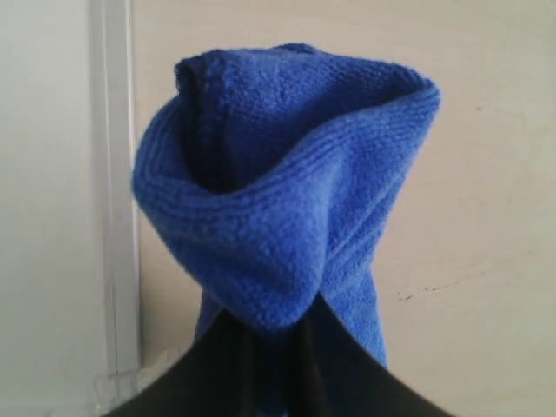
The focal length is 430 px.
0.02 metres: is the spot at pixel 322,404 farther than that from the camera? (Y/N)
Y
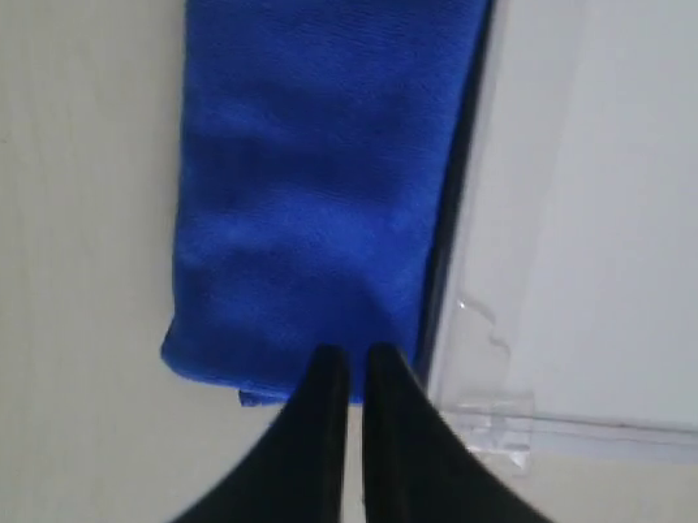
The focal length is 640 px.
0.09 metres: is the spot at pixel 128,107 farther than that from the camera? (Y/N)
Y
